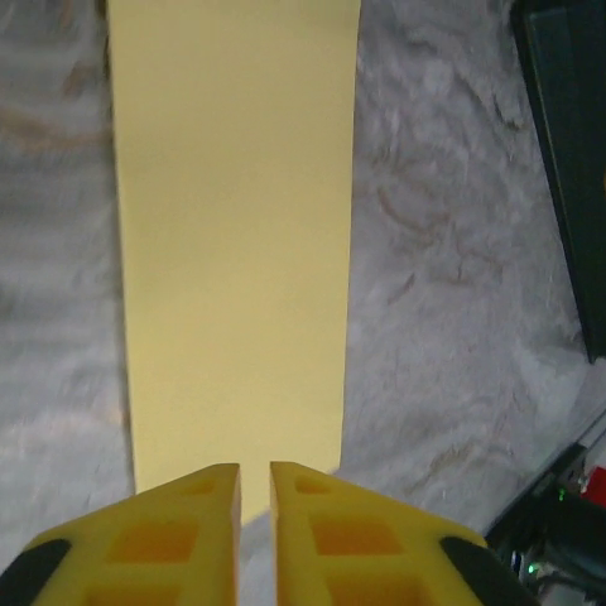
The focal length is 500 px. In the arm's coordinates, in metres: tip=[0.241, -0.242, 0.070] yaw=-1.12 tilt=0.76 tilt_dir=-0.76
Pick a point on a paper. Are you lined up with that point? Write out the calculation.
Paper: pixel (235, 89)
Where the gripper would land if lowered vertically: (111, 399)
Offset right in the picture ≈ 0.043 m
Offset up in the picture ≈ 0.086 m
Picture right, in the arm's axes = (cos(yaw), sin(yaw)) = (cos(-1.12), sin(-1.12)) = (0.436, -0.900)
Picture up, in the arm's axes = (-sin(yaw), cos(yaw)) = (0.900, 0.436)
Move = offset right × picture right + offset up × picture up = 0.043 × (0.436, -0.900) + 0.086 × (0.900, 0.436) = (0.096, -0.001) m
New position = tip + move = (0.241, -0.242) + (0.096, -0.001) = (0.337, -0.243) m
Distance to move = √(0.096² + (-0.001)²) = 0.096 m
Lined up (within 0.02 m)? 0.096 ≥ 0.02, so no
